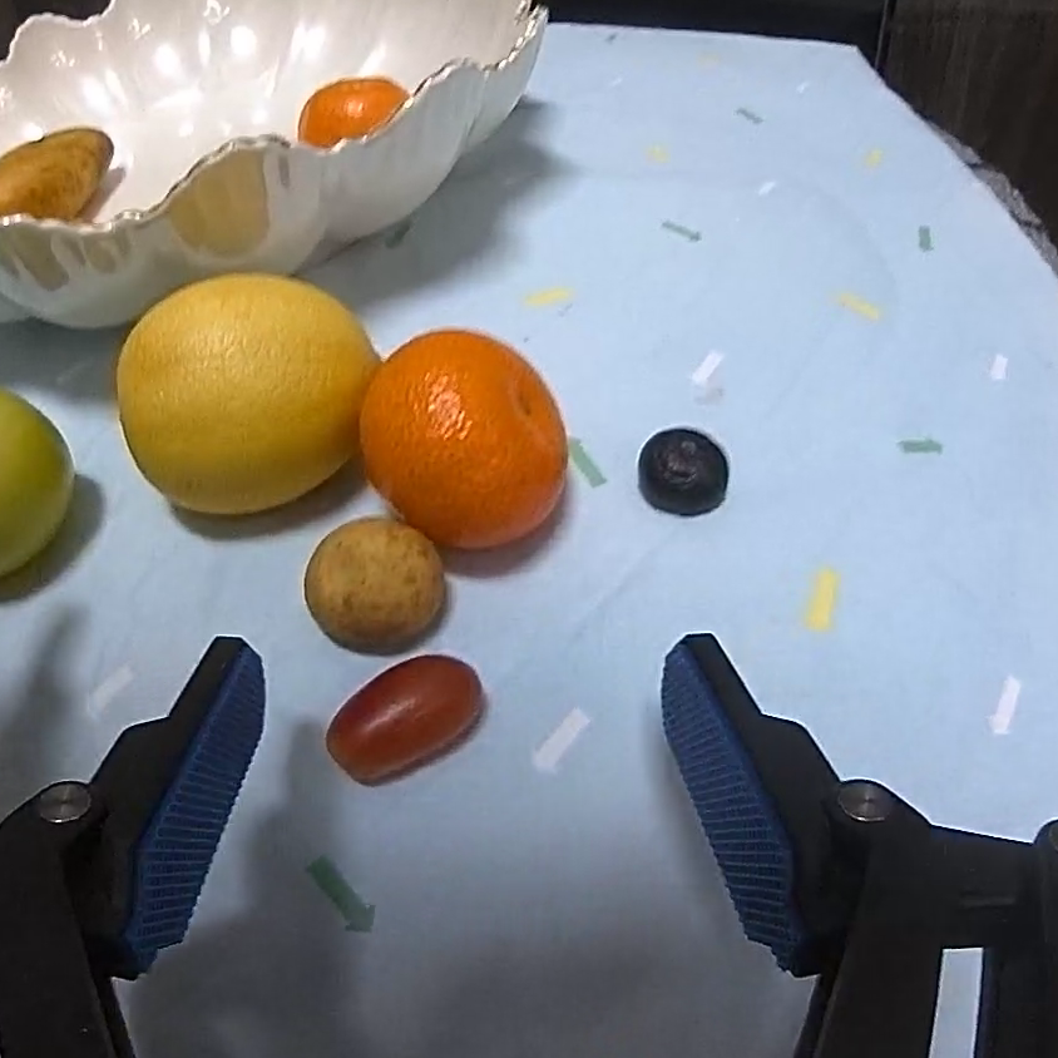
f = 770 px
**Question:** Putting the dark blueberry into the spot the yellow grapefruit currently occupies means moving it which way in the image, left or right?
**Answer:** left

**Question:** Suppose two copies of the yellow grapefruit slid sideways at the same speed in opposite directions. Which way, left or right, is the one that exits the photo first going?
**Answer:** left

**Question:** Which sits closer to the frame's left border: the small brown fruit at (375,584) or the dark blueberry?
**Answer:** the small brown fruit

